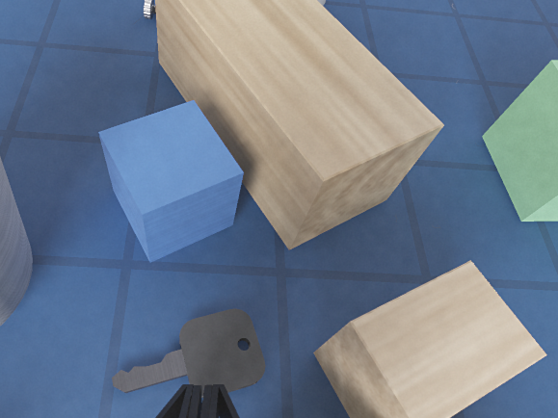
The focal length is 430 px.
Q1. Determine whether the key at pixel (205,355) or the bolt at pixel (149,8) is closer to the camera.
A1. the key

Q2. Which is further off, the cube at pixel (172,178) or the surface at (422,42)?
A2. the surface at (422,42)

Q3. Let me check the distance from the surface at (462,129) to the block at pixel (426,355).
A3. 13.2 cm

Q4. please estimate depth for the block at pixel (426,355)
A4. 10.9 cm

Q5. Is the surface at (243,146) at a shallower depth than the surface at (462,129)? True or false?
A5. true

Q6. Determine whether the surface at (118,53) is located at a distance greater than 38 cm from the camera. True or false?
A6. false

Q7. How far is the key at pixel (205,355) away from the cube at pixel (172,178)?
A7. 5.6 cm

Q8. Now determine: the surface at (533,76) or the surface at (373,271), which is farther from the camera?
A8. the surface at (533,76)

